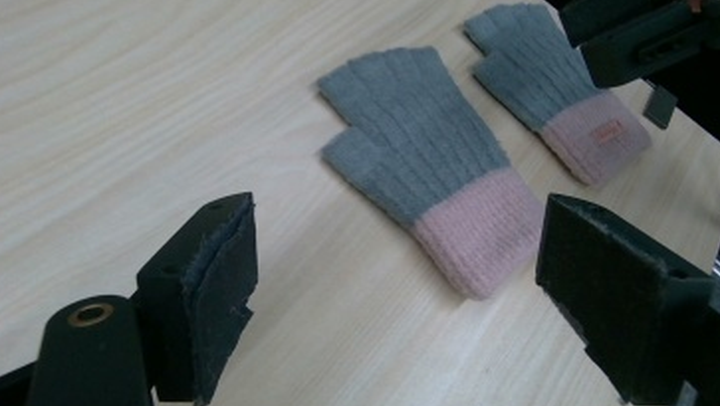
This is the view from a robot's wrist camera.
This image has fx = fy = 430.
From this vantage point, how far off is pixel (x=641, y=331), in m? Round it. 0.07
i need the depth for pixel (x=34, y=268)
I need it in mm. 182
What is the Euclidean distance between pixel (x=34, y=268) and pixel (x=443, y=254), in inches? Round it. 7
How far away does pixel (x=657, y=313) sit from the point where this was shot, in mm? 68
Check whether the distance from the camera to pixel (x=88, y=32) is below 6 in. Nope
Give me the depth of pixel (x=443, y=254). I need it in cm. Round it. 22
